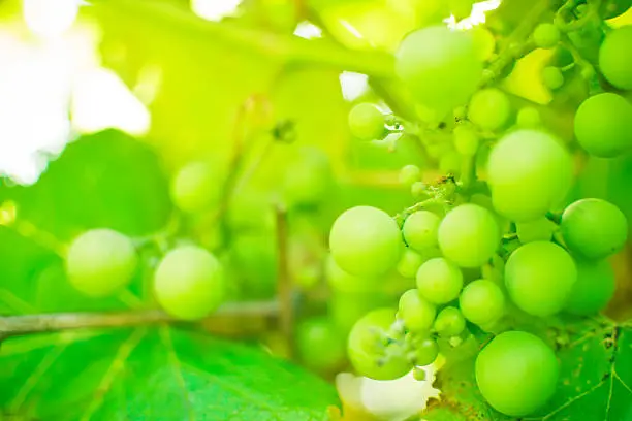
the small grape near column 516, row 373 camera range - 17.8 centimeters.
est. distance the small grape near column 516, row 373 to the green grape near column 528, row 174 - 3.3 centimeters.
